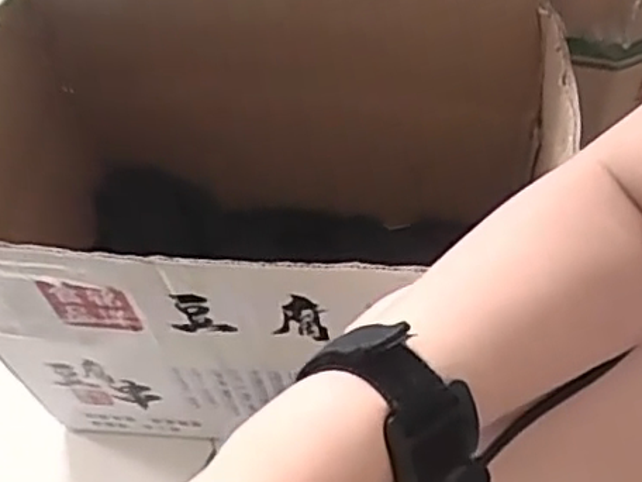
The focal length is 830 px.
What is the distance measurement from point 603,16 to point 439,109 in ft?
0.544

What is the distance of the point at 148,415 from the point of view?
78.4cm

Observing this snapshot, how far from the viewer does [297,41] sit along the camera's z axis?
0.704m

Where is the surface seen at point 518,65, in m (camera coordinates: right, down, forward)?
(0.171, -0.152, 0.706)

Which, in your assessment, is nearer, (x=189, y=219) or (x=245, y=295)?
(x=245, y=295)

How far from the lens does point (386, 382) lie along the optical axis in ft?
0.845

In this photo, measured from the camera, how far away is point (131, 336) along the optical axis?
652 millimetres

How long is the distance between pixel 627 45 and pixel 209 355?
431 mm

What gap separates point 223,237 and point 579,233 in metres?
0.589

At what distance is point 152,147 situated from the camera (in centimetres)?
82.0

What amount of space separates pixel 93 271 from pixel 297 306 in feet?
0.456

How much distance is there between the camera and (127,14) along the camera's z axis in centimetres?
72.2

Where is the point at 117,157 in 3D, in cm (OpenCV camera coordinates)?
(-19.5, -8.1, 82.3)

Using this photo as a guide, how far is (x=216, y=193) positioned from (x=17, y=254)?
30.6 cm

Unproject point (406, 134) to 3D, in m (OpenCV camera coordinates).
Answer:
(0.081, -0.101, 0.784)

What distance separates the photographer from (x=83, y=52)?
28.69 inches

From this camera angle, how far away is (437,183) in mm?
835

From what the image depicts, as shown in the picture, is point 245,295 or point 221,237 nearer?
point 245,295

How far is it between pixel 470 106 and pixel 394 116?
71 millimetres

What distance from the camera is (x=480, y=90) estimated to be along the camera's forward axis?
733 millimetres

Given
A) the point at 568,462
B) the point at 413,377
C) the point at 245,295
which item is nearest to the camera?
the point at 413,377

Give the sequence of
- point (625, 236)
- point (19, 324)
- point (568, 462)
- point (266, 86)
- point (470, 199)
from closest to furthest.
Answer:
point (625, 236)
point (568, 462)
point (19, 324)
point (266, 86)
point (470, 199)
